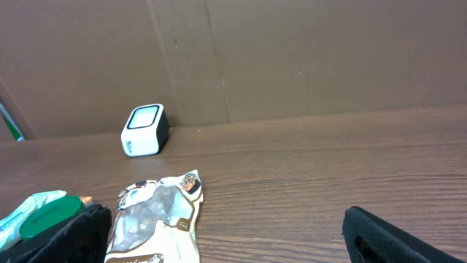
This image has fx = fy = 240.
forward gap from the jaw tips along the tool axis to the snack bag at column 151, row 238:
13.7 centimeters
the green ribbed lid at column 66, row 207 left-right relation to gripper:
left
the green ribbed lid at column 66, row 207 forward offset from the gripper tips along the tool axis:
15.2 centimeters
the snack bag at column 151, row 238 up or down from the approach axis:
down
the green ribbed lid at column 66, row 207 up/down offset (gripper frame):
13.8 centimeters down
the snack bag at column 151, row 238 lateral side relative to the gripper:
left
